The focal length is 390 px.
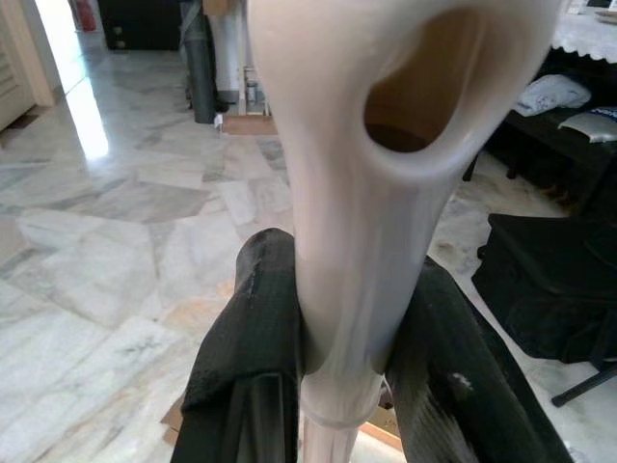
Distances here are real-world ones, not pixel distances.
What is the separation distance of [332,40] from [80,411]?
103.5cm

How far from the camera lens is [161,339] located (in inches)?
39.69

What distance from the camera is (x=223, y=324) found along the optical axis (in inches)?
2.54

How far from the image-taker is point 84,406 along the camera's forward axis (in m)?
0.859

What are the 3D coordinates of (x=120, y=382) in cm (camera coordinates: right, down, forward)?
(-44.3, 35.7, 90.7)

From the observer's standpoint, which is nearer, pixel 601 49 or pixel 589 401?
pixel 589 401

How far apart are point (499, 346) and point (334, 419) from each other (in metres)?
0.058

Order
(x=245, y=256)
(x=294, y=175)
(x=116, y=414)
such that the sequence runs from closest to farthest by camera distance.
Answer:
(x=294, y=175), (x=245, y=256), (x=116, y=414)

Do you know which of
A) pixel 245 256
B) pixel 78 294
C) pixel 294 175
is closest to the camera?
pixel 294 175

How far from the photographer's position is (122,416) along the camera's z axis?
848mm

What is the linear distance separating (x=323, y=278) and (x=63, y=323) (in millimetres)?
1194

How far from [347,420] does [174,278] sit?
3.832 ft

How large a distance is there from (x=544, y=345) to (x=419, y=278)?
1118 millimetres

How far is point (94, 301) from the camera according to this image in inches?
43.13

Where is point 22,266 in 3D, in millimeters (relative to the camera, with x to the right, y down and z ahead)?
(-877, 113, 1187)

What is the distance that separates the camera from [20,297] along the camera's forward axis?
1.089 m

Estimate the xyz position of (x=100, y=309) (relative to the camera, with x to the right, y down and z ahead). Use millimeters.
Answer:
(-578, 220, 1075)

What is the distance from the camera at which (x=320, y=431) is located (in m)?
0.111

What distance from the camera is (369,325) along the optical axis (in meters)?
0.066

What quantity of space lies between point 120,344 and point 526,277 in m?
1.046

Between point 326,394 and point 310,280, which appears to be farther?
point 326,394

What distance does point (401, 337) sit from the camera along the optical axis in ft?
0.234
